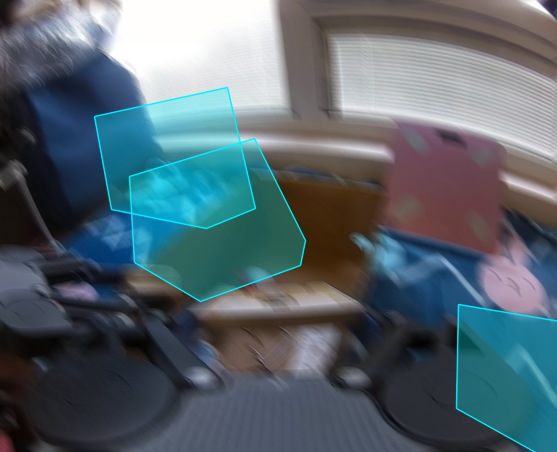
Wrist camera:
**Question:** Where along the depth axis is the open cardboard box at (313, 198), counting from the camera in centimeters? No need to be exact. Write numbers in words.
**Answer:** thirty-eight centimetres

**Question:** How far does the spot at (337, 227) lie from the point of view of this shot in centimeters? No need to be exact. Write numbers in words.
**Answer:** thirty-nine centimetres

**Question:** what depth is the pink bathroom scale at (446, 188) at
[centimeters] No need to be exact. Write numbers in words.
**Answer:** forty-two centimetres

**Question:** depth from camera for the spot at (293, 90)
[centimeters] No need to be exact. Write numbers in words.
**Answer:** sixty centimetres

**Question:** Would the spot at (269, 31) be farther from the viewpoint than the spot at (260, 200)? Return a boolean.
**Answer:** true

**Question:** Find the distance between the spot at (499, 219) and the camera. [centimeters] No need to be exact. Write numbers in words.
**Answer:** thirty-six centimetres

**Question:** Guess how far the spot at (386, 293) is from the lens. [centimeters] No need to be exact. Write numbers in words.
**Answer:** thirty-five centimetres

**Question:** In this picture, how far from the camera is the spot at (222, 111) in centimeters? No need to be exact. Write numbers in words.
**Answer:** seventy-six centimetres

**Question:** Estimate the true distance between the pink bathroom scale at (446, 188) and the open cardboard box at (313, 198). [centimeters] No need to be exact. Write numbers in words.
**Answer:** twenty-eight centimetres

